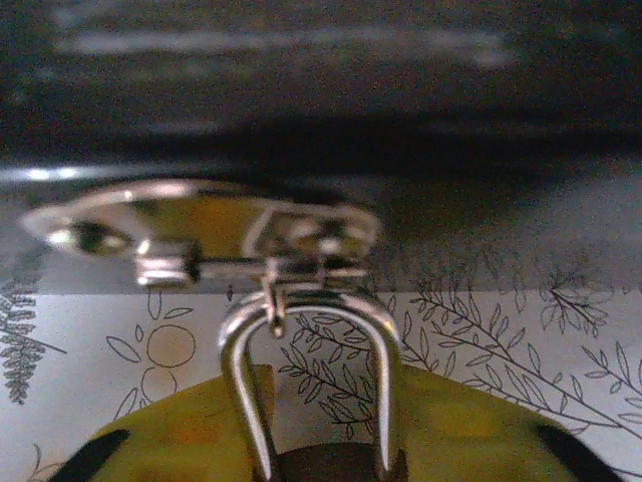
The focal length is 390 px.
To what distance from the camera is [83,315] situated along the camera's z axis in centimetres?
10.5

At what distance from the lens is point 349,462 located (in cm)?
8.0

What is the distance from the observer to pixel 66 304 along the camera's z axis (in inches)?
4.16

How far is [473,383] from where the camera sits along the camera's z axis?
0.095m

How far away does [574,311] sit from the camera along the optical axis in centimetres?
9.8

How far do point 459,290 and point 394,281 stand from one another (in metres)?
0.023

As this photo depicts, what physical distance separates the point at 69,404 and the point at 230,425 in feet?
0.191

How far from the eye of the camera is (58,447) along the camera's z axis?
0.320ft

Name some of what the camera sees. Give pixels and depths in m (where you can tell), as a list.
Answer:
- shiny metal clasp [201,225]
- padlock [384,401]: 0.071 m

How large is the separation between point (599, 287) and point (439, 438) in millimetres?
62

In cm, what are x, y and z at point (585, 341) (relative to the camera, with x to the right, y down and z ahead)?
(6.5, 2.5, 9.6)

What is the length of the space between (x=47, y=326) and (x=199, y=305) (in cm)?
4.2

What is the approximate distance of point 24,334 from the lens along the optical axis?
0.343 ft

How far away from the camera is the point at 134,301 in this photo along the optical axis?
10.5 cm

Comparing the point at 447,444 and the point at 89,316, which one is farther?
the point at 89,316

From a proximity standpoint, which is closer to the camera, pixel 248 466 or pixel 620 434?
pixel 248 466

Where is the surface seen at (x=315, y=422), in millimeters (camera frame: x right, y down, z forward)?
(-2, 44, 95)
